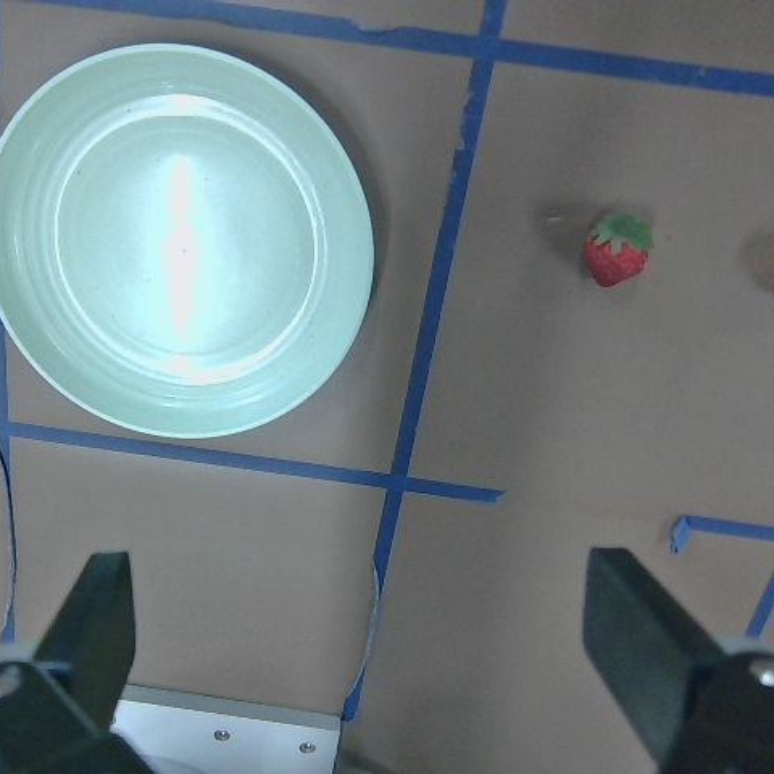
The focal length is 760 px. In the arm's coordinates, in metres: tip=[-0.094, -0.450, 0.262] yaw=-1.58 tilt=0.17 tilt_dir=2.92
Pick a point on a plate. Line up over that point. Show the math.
Plate: pixel (178, 229)
Where the gripper would land: (351, 292)
Error right in the picture ≈ -0.088 m
Error up in the picture ≈ 0.030 m
Picture right, in the arm's axes = (cos(yaw), sin(yaw)) = (cos(-1.58), sin(-1.58)) = (-0.009, -1.000)
Picture up, in the arm's axes = (-sin(yaw), cos(yaw)) = (1.000, -0.009)
Move = error right × picture right + error up × picture up = -0.088 × (-0.009, -1.000) + 0.030 × (1.000, -0.009) = (0.031, 0.088) m
Target = tip + move = (-0.094, -0.450) + (0.031, 0.088) = (-0.063, -0.362) m
Distance to move = √(0.031² + 0.088²) = 0.093 m
Already lined up (within 0.02 m)? 0.093 ≥ 0.02, so no
